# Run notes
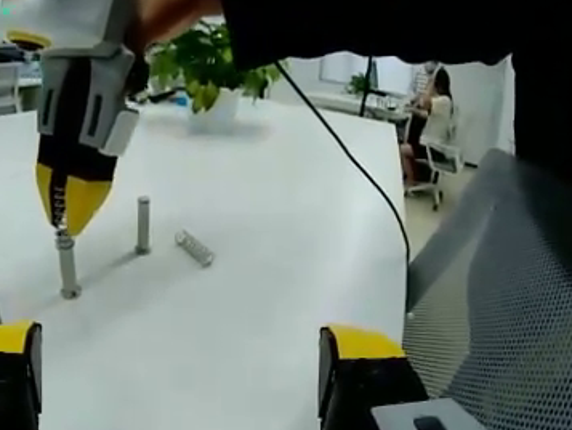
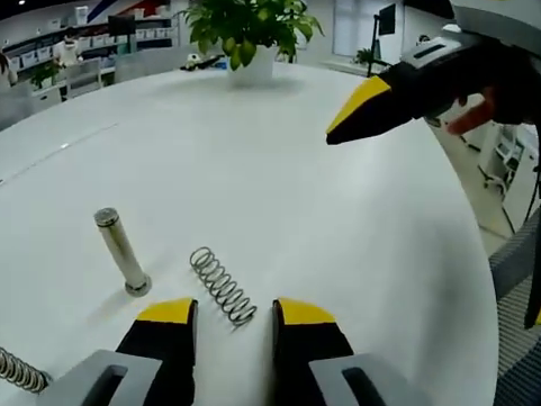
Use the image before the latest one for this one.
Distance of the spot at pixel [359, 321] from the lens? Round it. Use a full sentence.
The distance from the camera to the spot at pixel [359, 321] is 28 centimetres.
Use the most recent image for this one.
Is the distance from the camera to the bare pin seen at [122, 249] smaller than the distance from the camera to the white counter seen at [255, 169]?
Yep
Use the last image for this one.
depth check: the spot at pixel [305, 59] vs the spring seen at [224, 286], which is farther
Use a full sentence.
Comparing the spot at pixel [305, 59] with the spring seen at [224, 286], the object at greater depth is the spot at pixel [305, 59].
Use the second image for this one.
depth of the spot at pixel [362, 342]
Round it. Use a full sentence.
From the lens, the spot at pixel [362, 342] is about 11 centimetres away.
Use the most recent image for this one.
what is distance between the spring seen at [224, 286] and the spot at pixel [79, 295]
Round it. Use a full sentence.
The real-world distance between the spring seen at [224, 286] and the spot at pixel [79, 295] is approximately 10 centimetres.
